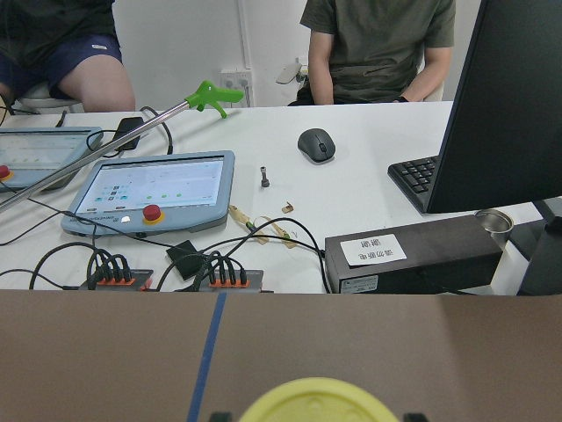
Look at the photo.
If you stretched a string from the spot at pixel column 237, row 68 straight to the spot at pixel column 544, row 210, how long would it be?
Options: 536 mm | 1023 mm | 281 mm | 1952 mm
1952 mm
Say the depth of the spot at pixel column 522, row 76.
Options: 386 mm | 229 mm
386 mm
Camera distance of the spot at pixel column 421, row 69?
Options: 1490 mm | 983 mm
1490 mm
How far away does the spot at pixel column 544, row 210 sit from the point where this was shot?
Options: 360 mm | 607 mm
607 mm
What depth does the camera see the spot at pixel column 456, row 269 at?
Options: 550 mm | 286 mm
550 mm
